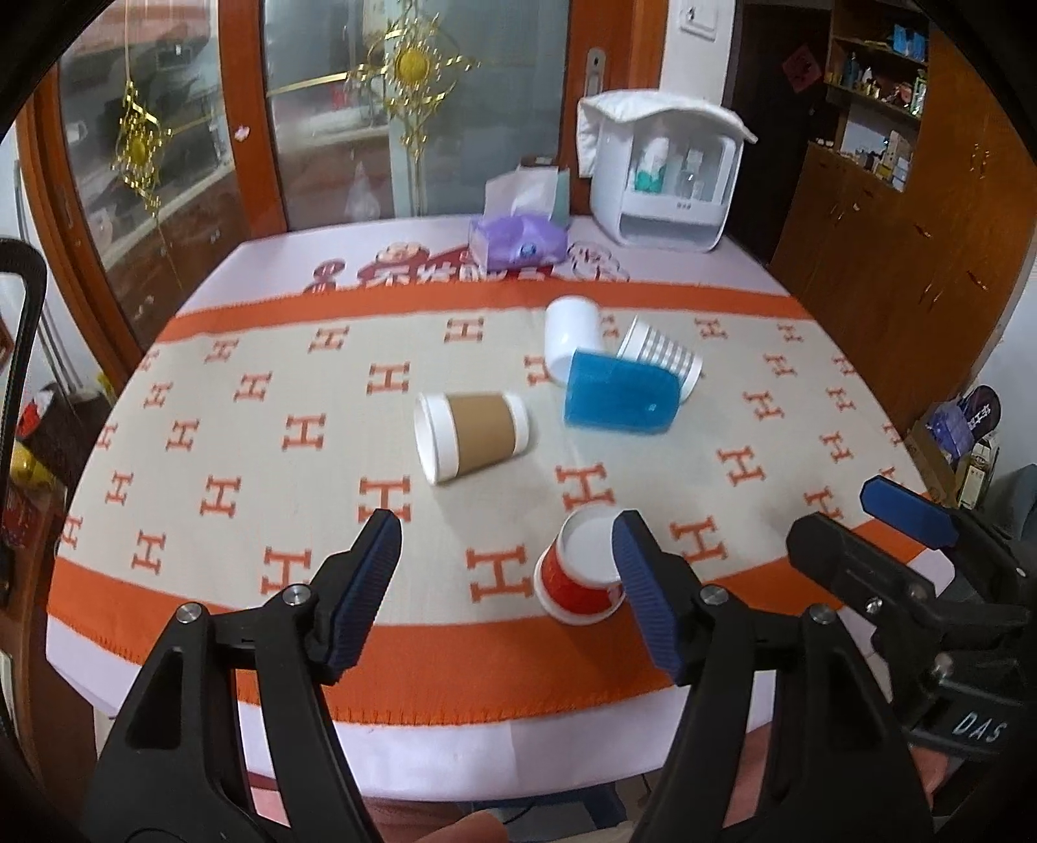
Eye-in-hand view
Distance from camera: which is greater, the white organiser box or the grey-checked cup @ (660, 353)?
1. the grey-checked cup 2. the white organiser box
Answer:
2.
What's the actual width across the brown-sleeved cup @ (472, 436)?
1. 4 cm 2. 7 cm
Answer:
2.
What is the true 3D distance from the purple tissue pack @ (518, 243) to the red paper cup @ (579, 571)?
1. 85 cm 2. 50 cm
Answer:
2.
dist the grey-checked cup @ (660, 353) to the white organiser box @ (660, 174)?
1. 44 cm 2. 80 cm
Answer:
1.
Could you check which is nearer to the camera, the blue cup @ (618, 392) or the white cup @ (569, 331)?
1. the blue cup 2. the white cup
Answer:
1.
